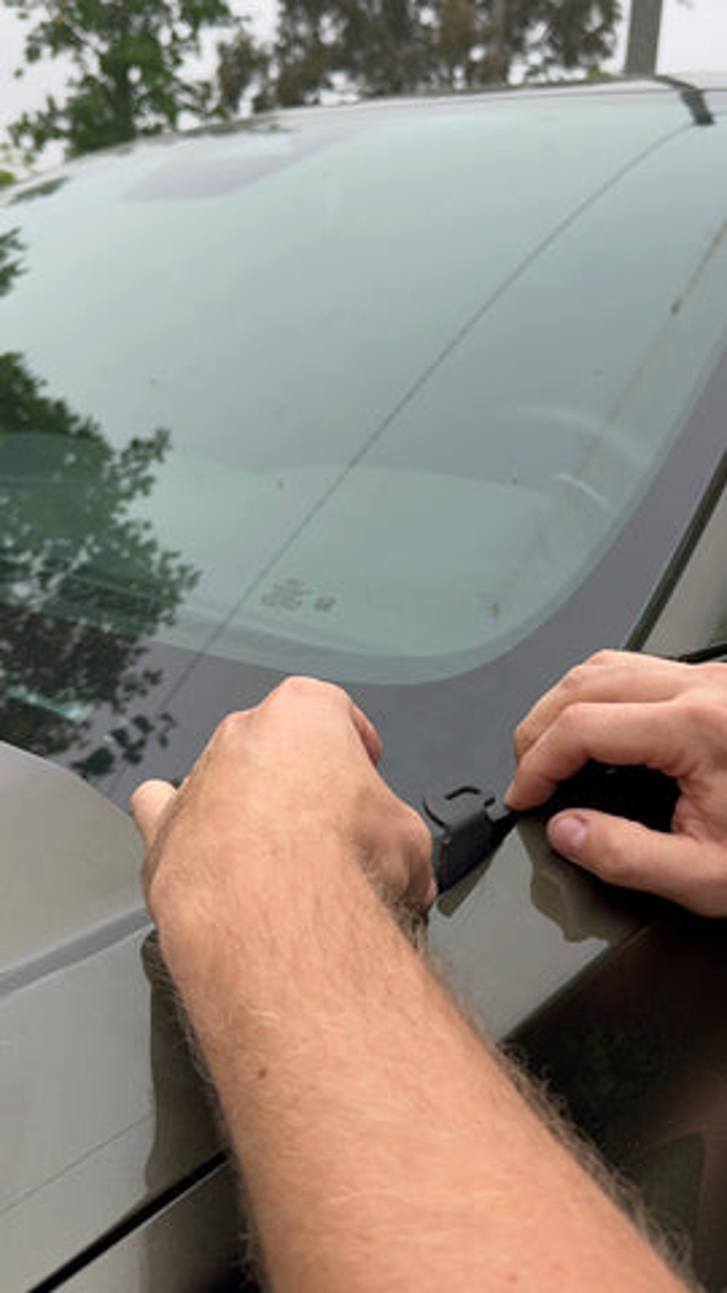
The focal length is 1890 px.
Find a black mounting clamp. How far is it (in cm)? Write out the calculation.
Position in the image: (464, 831)
Edge pixels: (442, 892), (480, 790)
Apparent span = √((480 − 442)² + (892 − 790)²) = 109 px
True span ≈ 4.5 cm
Distance from the camera = focal length × true span / apparent span = 1890 × 4.5 / 109 = 78.0 cm
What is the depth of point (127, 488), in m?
1.026
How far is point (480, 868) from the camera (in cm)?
77.9
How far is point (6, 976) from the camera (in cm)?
69.3
